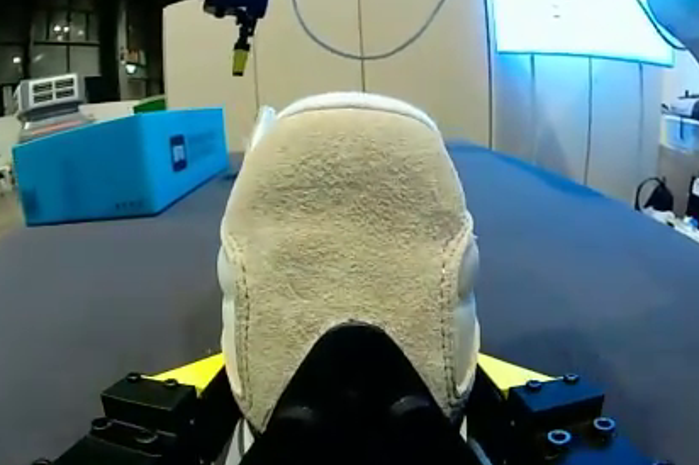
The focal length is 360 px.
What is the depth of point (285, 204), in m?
0.093
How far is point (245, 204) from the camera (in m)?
0.095
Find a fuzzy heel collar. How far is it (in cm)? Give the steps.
Location: (345, 231)
Edges: (217, 265), (475, 252)
Size in pixels = sqrt((475 - 217)^2 + (265 - 252)^2) = 258 px
True size: about 7.2 cm
Distance = focal length * true size / size in pixels = 360 * 7.2 / 258 = 10.0 cm
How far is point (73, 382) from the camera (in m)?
0.137
